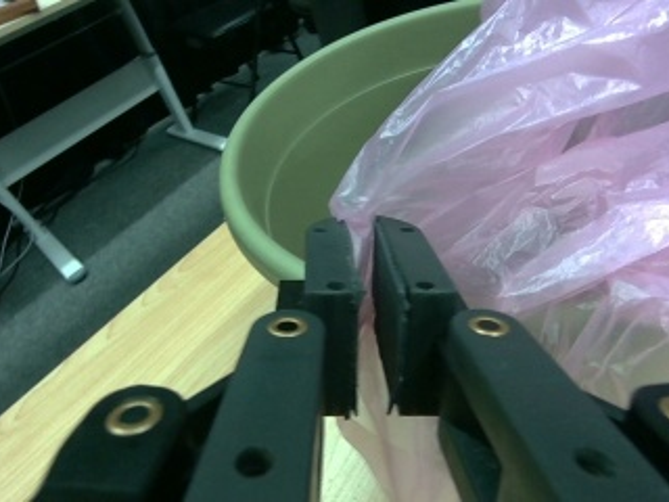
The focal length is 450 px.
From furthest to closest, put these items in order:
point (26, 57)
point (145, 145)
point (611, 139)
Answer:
1. point (145, 145)
2. point (26, 57)
3. point (611, 139)

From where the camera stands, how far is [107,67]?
1.768m

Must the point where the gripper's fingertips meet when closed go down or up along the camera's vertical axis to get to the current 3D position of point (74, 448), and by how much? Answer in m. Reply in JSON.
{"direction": "down", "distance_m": 0.017}

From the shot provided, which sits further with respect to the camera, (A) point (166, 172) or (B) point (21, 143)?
(A) point (166, 172)

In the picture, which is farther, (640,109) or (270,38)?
(270,38)

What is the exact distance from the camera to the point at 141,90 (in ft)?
6.076

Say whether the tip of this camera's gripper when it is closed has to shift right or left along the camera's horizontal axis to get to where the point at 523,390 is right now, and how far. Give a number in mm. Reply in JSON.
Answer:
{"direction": "right", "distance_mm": 17}

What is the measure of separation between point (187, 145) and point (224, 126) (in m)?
0.188

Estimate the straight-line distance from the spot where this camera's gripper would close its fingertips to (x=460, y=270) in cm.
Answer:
2.9

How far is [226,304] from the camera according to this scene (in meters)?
0.401

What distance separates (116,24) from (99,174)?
637 millimetres

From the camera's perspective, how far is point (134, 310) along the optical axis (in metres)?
0.421

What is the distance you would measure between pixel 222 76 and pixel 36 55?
814mm

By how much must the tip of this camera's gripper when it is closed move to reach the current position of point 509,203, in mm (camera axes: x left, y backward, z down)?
(-41, -15, -20)

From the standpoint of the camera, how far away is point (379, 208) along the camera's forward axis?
12.7 cm

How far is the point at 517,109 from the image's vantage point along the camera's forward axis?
0.444ft

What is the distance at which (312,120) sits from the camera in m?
0.248

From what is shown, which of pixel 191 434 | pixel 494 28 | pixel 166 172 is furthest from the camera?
pixel 166 172

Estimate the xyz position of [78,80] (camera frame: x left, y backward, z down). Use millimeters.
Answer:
(997, -1720, -663)

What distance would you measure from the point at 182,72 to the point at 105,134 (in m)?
0.446

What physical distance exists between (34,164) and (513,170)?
1.914 metres

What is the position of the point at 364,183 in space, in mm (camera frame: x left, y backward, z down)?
(-9, -134, -20)

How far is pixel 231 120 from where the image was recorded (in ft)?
6.742

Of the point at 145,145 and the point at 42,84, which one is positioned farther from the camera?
the point at 145,145

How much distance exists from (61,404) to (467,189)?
1.235 ft

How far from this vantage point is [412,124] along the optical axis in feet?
0.449

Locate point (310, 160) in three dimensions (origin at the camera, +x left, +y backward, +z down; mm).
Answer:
(13, -250, -50)
